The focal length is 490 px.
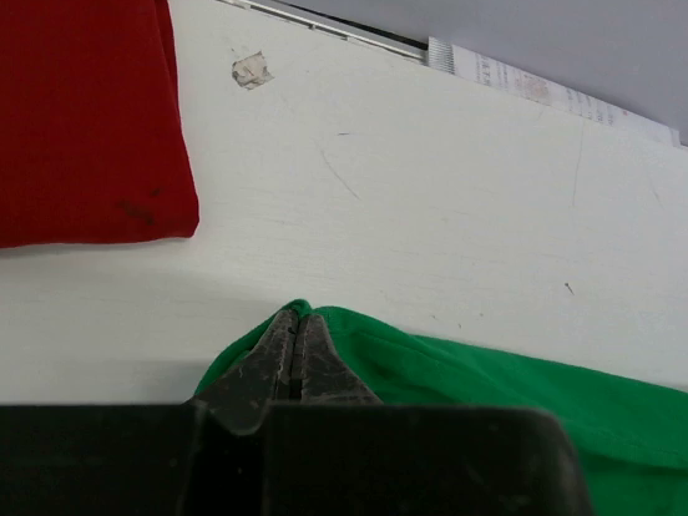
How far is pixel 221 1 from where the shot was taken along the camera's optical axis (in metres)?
0.317

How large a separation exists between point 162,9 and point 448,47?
24.2 centimetres

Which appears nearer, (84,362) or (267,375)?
(267,375)

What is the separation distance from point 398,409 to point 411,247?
28.0 centimetres

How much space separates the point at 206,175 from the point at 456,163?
0.183m

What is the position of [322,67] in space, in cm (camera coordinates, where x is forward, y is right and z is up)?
(33.4, -1.5, 12.9)

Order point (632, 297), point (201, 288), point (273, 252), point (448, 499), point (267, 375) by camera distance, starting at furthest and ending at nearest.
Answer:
point (632, 297), point (273, 252), point (201, 288), point (267, 375), point (448, 499)

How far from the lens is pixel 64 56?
22.5 cm

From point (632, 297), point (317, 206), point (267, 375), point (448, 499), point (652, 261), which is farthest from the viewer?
point (652, 261)

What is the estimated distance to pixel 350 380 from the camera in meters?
0.093

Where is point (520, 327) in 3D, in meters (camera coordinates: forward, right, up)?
(0.328, 0.116, -0.046)

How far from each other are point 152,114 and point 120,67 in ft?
0.093

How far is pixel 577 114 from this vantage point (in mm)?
474

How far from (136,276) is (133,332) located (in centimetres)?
2.8

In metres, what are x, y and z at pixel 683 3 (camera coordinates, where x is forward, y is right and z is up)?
(0.402, 0.268, 0.201)

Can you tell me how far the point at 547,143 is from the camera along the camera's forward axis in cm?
41.5

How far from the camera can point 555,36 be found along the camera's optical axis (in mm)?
428

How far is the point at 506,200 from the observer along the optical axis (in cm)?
36.7

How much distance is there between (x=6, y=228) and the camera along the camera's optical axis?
0.636 ft

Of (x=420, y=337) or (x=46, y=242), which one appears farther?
(x=420, y=337)

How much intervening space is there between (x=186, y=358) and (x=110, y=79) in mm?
139

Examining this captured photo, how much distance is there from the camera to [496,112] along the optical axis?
40.0 centimetres

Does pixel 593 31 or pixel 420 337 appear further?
pixel 593 31
